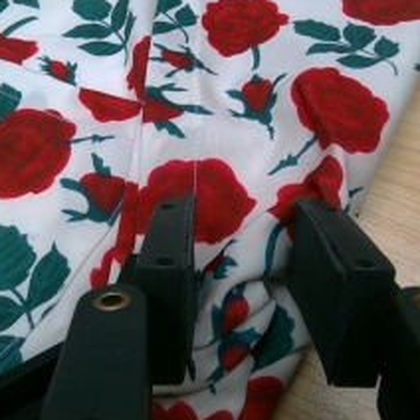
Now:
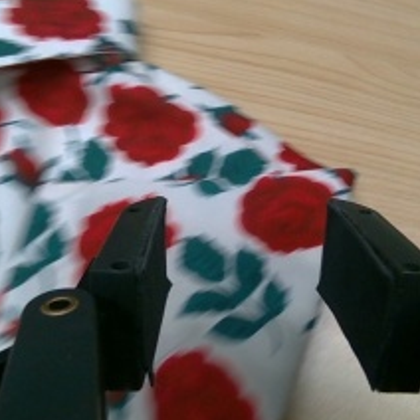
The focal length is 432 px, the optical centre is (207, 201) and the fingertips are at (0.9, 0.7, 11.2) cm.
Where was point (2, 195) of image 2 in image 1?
out of view
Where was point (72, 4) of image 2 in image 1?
out of view
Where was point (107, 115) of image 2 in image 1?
out of view
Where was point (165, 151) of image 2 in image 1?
out of view
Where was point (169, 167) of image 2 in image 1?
out of view
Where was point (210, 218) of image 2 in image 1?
[316, 10]
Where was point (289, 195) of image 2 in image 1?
out of view
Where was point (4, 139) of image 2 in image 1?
out of view
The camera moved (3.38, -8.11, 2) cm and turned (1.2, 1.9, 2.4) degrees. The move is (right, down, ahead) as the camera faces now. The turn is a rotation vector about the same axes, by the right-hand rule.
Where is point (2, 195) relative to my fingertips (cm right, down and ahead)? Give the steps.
Same point in image 1: out of view, so can't triangulate
Depth by eye ≈ 15.9 cm
Right of the camera = (x - centre x) · depth / focal length = (2 - 207) · 15.9 / 432 = -7.5 cm
Down from the camera = (y - centre y) · depth / focal length = (195 - 201) · 15.9 / 432 = -0.2 cm
Offset = (right, down, depth) - fingertips = (-7.5, -0.2, 15.9) - (0.9, 0.7, 11.2) = (-8.4, -0.9, 4.7) cm
Would closing now pinch that exact spot? no
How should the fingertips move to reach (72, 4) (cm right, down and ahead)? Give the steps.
Same point in image 1: out of view, so can't triangulate
Depth by eye ≈ 21.0 cm
Right of the camera = (x - centre x) · depth / focal length = (72 - 207) · 21.0 / 432 = -6.6 cm
Down from the camera = (y - centre y) · depth / focal length = (4 - 201) · 21.0 / 432 = -9.6 cm
Offset = (right, down, depth) - fingertips = (-6.6, -9.6, 21.0) - (0.9, 0.7, 11.2) = (-7.5, -10.3, 9.8) cm
Would closing now pinch that exact spot? no
